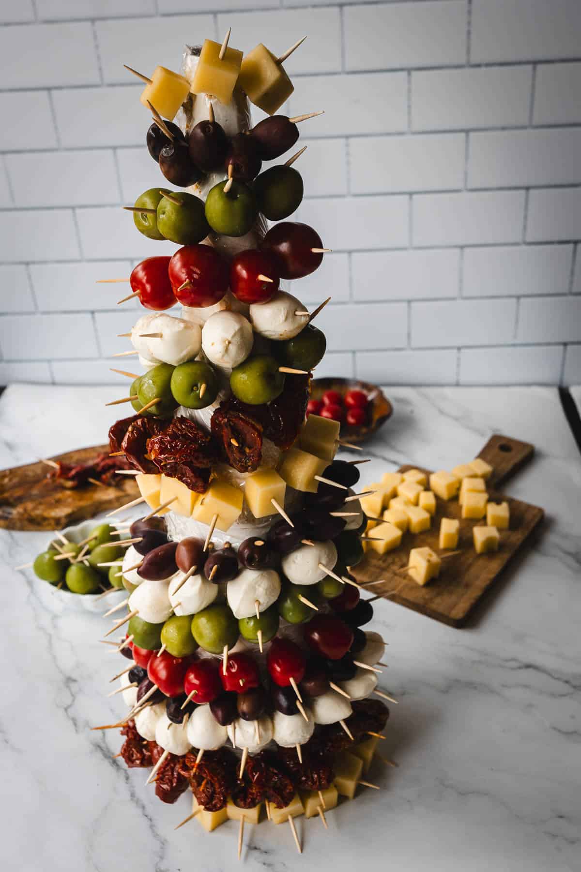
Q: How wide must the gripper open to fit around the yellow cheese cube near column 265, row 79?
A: about 18 mm
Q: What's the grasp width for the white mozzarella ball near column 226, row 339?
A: about 23 mm
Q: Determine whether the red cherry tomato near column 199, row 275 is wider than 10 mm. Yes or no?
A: yes
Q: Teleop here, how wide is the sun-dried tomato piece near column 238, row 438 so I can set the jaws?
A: about 20 mm
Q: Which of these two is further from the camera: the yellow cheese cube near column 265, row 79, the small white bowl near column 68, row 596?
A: the small white bowl
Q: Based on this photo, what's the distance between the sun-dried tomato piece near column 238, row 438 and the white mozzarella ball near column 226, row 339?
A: about 44 mm
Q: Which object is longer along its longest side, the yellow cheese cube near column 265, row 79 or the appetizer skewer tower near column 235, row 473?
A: the appetizer skewer tower
